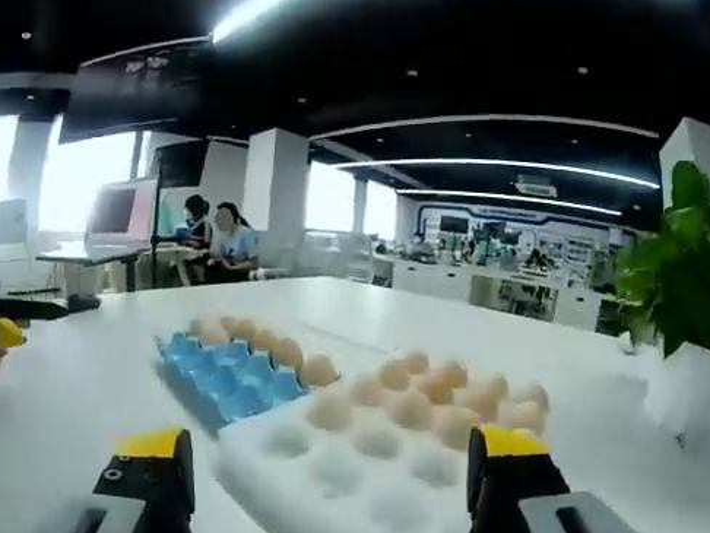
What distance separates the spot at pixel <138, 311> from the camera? 54.6 centimeters
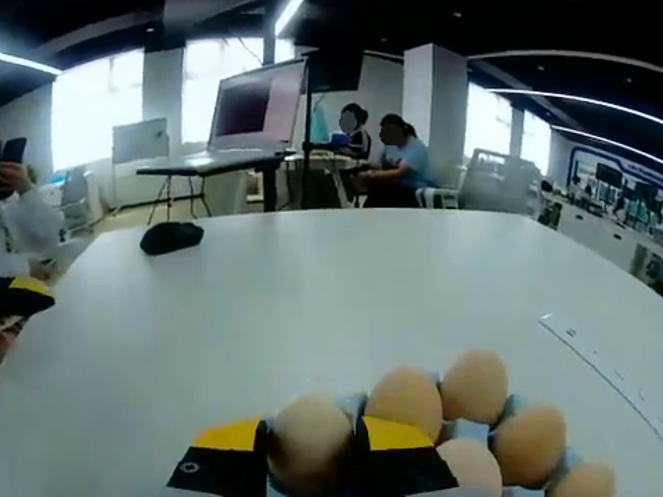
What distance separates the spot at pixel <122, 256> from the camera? 34.5 centimeters
